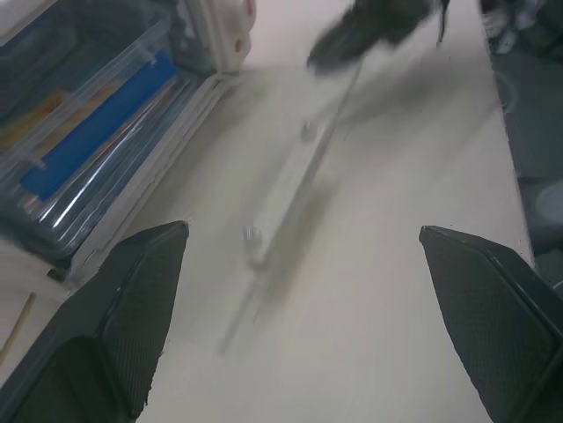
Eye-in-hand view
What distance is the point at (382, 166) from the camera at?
around 30.8 centimetres
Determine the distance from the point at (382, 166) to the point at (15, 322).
around 33.6 centimetres
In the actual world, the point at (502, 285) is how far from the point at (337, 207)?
around 22.2 centimetres
